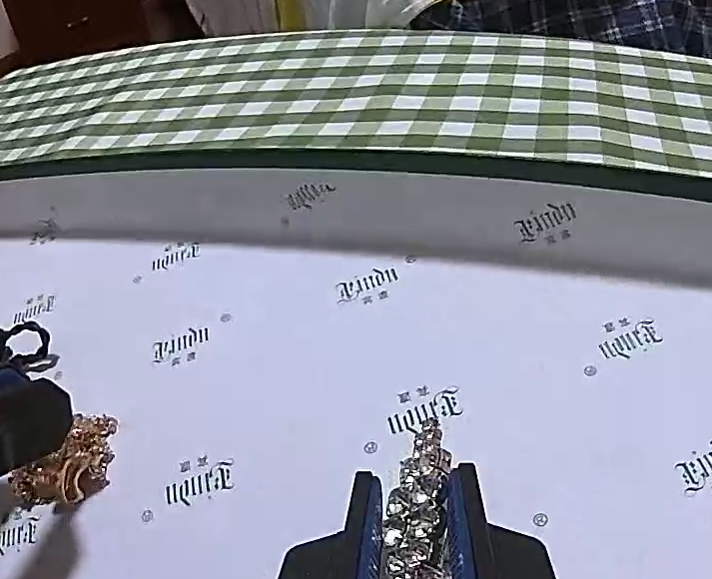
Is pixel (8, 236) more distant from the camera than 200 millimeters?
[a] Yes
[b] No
a

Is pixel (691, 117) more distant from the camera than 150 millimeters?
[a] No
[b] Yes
b

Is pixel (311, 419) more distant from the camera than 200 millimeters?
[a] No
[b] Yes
a

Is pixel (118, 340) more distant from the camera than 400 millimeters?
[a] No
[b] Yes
a

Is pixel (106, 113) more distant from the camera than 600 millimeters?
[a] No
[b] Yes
a

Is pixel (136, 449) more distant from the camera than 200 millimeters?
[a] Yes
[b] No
b

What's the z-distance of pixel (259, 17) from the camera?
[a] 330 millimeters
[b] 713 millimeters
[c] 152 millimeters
b

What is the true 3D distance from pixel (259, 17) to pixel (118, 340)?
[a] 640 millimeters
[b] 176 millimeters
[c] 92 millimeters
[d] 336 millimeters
a

